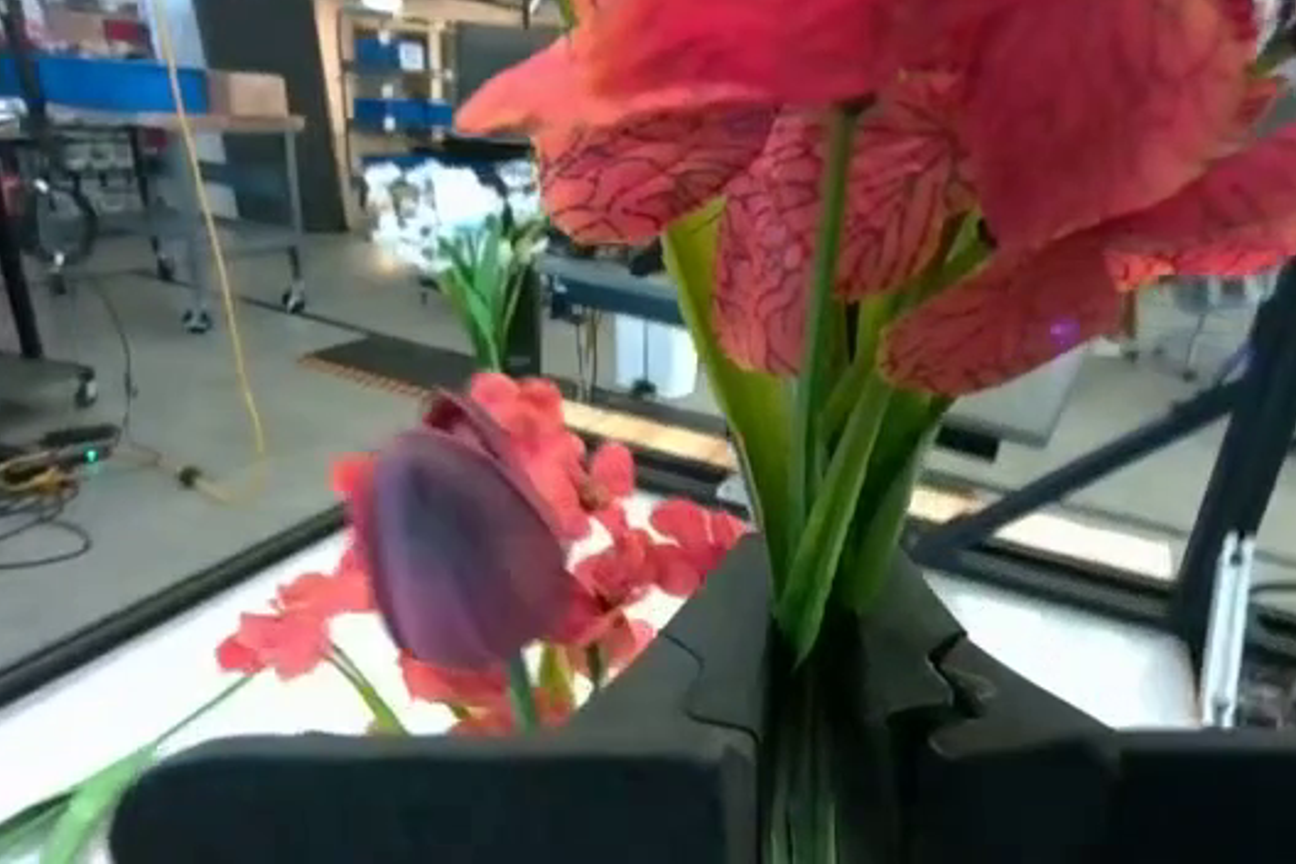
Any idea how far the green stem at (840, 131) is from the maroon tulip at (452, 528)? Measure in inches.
4 in
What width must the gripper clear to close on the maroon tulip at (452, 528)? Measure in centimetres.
3 cm
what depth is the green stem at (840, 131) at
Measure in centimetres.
7 cm
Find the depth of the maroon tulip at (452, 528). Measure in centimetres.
14 cm
